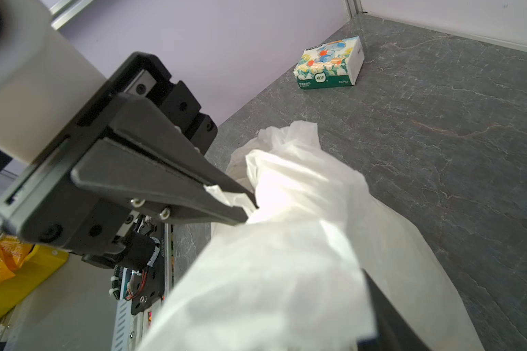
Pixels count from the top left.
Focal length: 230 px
[request] Is the tissue box seen at [329, 64] wider than what fits between fingers that open to 6.1 centimetres?
[reply] Yep
[request] Taking the tissue box seen at [329, 64] as the fixed target, in which direction, right or left, must the plastic bag seen at [13, 256] travel within the frame?
[reply] right
[request] In this photo, which way must the plastic bag seen at [13, 256] travel vertically to reach the tissue box seen at [329, 64]: up or down?
[reply] up
